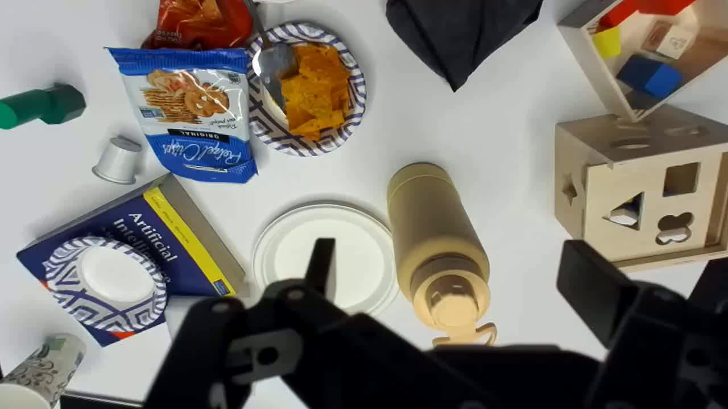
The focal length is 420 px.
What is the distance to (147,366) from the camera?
73.3cm

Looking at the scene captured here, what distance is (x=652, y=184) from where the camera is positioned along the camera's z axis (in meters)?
0.438

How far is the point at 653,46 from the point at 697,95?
0.104m

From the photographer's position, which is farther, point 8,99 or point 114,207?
point 114,207

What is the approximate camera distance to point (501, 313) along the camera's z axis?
68.0 cm

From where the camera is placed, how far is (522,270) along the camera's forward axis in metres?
0.642

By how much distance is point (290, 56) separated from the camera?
1.550 feet

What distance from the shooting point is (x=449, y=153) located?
55.6 centimetres

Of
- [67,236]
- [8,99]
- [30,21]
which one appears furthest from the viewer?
[67,236]

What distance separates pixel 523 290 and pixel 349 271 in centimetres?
27.7

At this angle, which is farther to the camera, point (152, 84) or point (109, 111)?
point (109, 111)

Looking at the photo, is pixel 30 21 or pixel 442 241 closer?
pixel 442 241

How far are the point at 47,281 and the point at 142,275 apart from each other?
0.123 metres

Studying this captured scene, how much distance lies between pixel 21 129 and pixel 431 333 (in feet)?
2.149

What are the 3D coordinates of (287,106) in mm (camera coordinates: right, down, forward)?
(-92, -117, 488)

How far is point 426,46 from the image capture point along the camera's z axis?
17.82 inches

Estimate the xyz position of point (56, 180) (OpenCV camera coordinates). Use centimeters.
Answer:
(-42.4, -3.6, 57.2)

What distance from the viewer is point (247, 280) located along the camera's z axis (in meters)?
0.642

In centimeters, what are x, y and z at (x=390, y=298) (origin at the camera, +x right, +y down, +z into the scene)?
(3.7, 14.3, 64.8)

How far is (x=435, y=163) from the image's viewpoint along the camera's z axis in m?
0.562

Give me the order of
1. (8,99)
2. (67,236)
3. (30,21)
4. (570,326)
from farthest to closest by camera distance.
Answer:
(570,326) → (67,236) → (30,21) → (8,99)

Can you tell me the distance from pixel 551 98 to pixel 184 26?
0.439 meters
